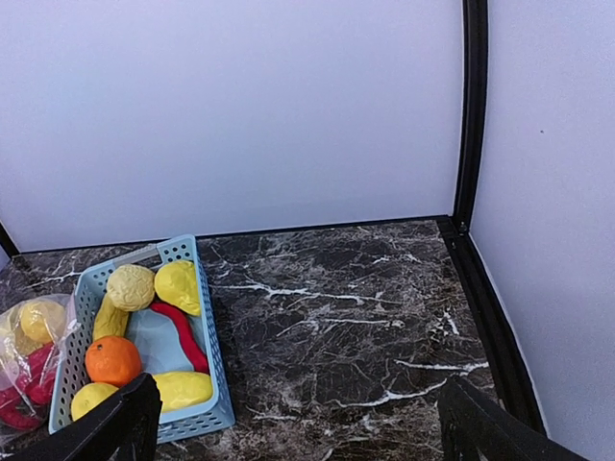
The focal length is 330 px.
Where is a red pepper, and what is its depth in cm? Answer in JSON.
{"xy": [169, 311], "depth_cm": 45.0}
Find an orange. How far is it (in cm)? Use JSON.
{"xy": [111, 357], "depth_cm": 33.8}
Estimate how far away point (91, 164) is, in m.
0.57
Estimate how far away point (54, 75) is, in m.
0.46
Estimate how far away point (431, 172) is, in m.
0.54
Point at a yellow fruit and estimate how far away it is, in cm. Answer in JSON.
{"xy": [176, 283], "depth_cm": 44.1}
